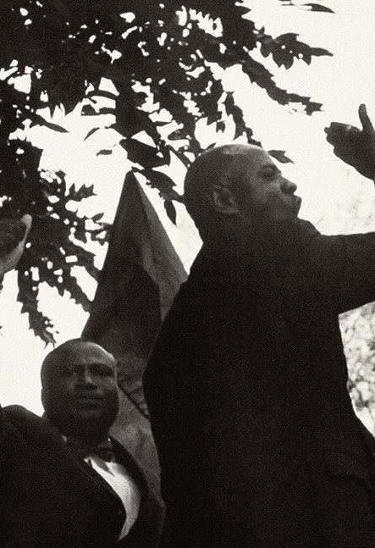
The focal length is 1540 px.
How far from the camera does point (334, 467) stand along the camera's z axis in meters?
3.25

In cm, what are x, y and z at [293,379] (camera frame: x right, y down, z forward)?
(23, 23, 335)

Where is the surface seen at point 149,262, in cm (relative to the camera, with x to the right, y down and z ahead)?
(-10, -3, 408)

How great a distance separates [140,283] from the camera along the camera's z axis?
404 cm

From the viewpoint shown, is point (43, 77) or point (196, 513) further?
point (43, 77)

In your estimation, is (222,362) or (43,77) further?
(43,77)

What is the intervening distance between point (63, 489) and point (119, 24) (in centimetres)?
144

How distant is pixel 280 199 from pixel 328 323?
0.33m

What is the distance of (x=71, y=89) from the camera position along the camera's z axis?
415cm

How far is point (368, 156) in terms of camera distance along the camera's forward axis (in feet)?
11.7

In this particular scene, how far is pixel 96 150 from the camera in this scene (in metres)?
4.19

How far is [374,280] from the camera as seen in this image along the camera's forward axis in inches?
134

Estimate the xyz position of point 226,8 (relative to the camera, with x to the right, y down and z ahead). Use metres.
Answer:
(0.11, -0.73, 4.32)

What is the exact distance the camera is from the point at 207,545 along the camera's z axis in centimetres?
334

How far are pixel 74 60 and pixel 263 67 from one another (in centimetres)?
52

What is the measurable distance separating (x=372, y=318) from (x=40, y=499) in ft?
10.3

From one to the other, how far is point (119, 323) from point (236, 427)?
2.35 ft

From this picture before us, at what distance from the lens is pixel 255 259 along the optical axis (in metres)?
3.52

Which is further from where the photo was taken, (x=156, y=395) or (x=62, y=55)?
(x=62, y=55)

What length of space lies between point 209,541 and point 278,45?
4.96ft

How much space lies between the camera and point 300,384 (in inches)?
132
